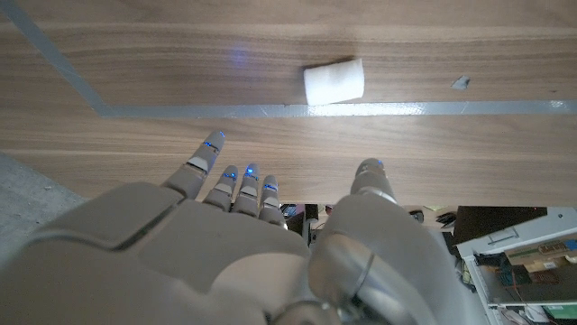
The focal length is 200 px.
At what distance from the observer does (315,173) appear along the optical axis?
0.376 meters

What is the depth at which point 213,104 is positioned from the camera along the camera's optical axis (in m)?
0.250

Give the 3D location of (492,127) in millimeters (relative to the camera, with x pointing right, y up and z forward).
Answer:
(282, 49, 270)

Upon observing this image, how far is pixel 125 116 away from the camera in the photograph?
270mm

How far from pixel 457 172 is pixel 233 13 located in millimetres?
423

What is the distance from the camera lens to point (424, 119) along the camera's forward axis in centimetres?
26.3

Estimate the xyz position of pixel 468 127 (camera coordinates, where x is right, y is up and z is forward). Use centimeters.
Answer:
(25.0, 5.0, 27.1)

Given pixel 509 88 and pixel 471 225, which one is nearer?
pixel 509 88

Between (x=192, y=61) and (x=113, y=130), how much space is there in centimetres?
18.5

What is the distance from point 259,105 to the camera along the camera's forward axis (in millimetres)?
250

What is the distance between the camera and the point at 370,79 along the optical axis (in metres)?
0.220

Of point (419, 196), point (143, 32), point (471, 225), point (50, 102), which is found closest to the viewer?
point (143, 32)

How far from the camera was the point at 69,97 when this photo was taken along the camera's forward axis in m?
0.247

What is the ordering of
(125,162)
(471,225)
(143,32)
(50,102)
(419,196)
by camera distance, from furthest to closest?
1. (471,225)
2. (419,196)
3. (125,162)
4. (50,102)
5. (143,32)

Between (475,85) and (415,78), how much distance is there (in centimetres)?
6.9

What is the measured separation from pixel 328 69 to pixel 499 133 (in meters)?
0.275

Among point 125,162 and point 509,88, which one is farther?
point 125,162

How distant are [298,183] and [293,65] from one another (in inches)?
9.42

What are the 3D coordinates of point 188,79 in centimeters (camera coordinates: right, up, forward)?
(-10.7, 9.1, 22.4)

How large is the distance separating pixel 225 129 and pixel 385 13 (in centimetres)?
21.7

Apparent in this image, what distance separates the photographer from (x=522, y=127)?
270 millimetres

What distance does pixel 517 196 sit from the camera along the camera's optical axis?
1.403 feet

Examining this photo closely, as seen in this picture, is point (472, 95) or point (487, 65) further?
point (472, 95)
